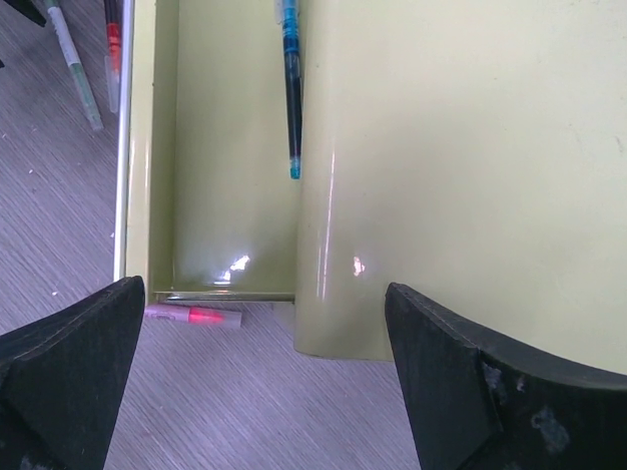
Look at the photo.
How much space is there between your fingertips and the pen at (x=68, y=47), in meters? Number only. 0.289
